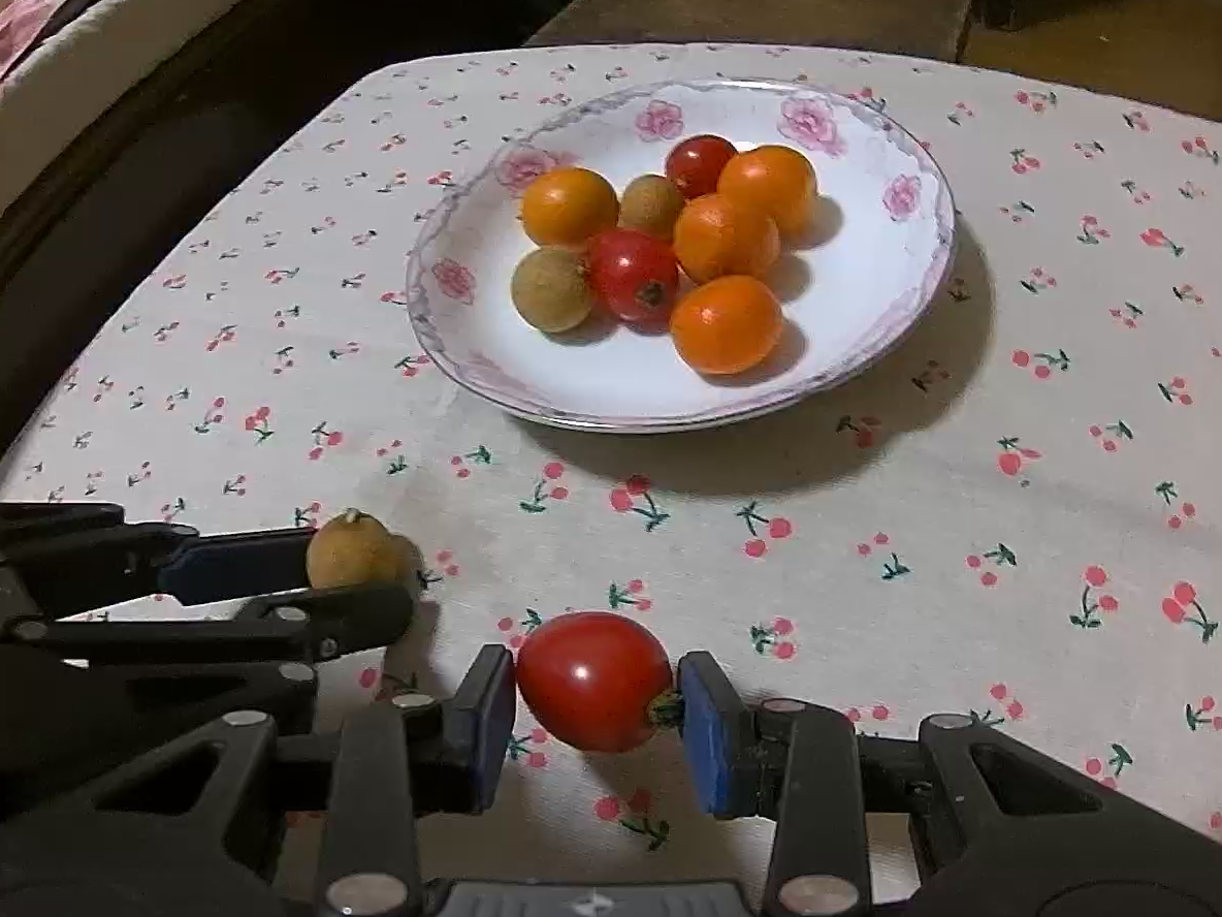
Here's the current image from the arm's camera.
Would a 10 mm slot accommodate the red tomato widthwise?
no
Please compare the red tomato and the white flowered plate and say which is nearer to the camera. Reply in plain English.
Of the two, the red tomato and the white flowered plate, the one nearest the camera is the red tomato.
Which one is more distant from the lens: the brown stool or the loose brown longan? Reply in plain English.
Comparing the loose brown longan and the brown stool, the more distant object is the brown stool.
